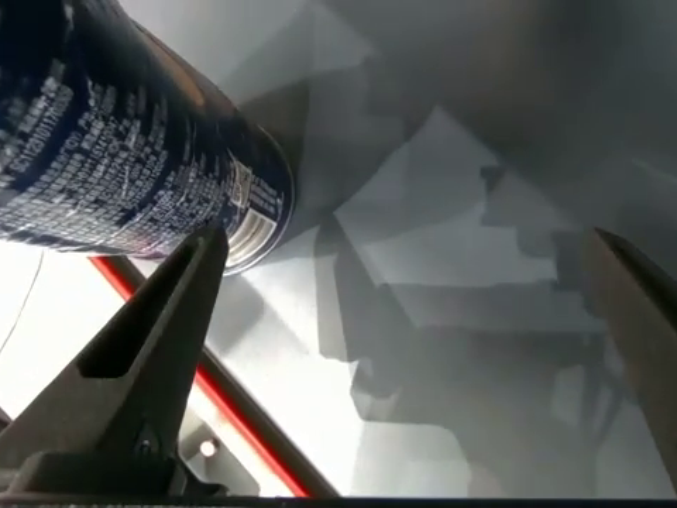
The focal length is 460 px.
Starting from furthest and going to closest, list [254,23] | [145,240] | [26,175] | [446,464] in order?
[254,23] → [446,464] → [145,240] → [26,175]

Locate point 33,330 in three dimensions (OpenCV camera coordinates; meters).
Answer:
(-0.140, 0.035, 0.222)

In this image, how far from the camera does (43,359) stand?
0.219m

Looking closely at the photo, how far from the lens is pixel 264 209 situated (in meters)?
0.173

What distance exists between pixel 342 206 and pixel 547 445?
0.131m

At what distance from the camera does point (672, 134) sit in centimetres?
18.6

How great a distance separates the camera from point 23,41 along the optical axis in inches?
2.93

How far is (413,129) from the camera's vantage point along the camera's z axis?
205mm

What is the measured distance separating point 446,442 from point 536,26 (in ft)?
0.616

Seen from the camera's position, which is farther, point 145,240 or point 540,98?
point 540,98

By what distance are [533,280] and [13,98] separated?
0.177m

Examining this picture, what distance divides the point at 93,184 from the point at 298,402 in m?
0.130

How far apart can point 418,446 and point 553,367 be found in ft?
0.211

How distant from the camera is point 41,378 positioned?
218mm

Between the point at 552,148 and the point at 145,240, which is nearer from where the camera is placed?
the point at 145,240

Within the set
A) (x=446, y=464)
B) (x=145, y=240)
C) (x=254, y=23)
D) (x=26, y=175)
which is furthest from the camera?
(x=254, y=23)

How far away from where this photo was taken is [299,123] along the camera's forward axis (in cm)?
21.4

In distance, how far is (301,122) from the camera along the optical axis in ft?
0.701

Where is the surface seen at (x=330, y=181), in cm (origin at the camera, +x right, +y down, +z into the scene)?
(-0.3, -3.3, 20.7)

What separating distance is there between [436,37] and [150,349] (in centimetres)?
18.9

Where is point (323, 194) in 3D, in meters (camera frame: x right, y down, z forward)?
(-0.006, -0.027, 0.207)

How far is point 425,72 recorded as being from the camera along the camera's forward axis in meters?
0.208
